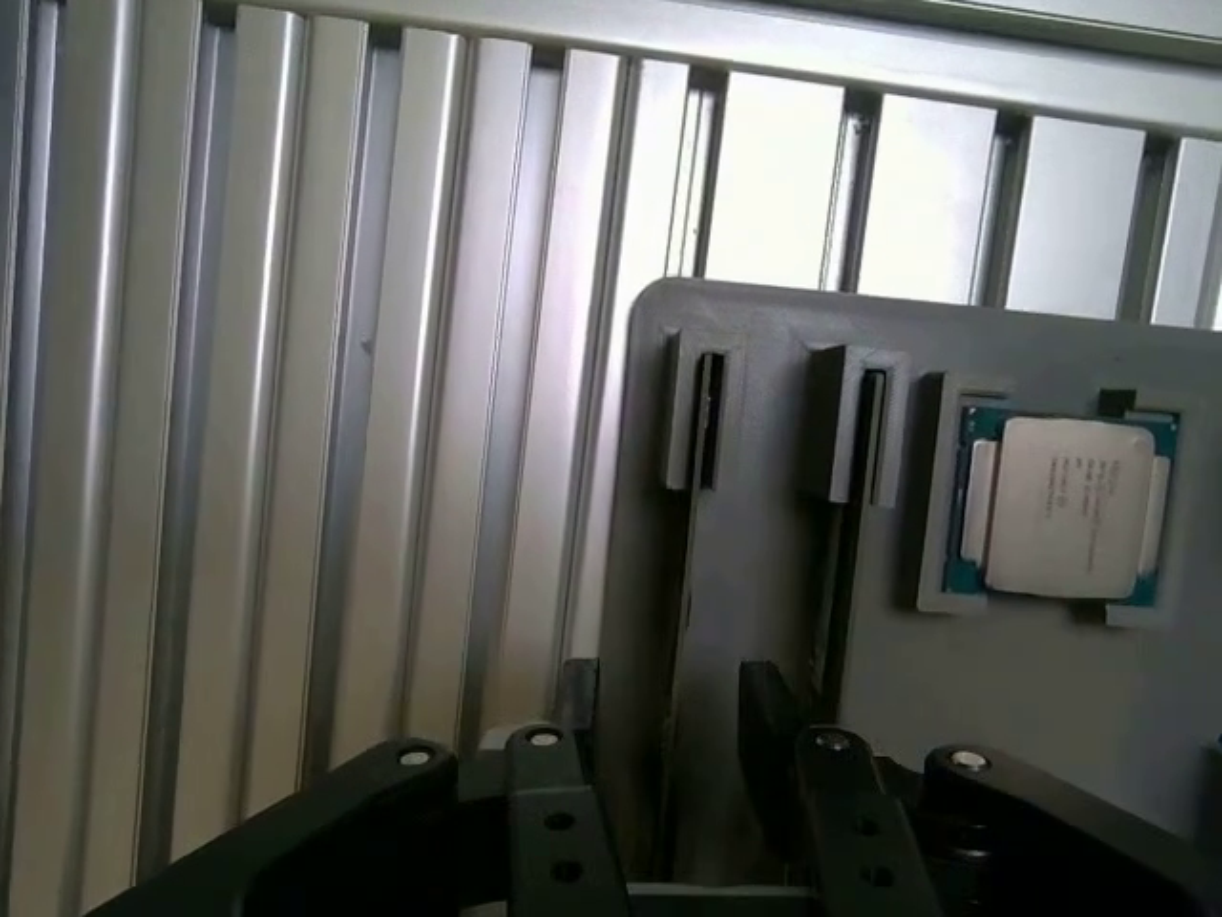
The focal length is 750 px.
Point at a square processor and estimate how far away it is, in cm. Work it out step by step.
Location: (1058, 495)
Opposite edges: (955, 496), (1162, 511)
Apparent size = sqrt((1162 - 955)^2 + (511 - 496)^2) = 208 px
Physical size ≈ 5.1 cm
Distance from the camera = focal length * physical size / apparent size = 750 * 5.1 / 208 = 18.4 cm
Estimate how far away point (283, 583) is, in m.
0.193
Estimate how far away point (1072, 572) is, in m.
0.179
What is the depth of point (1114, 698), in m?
0.196
